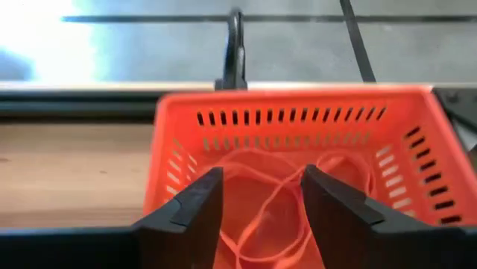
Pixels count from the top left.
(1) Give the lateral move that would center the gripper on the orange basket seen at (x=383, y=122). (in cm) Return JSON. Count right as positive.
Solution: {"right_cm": 7.9}
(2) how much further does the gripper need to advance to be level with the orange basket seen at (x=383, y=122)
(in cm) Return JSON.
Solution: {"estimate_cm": 5.2}
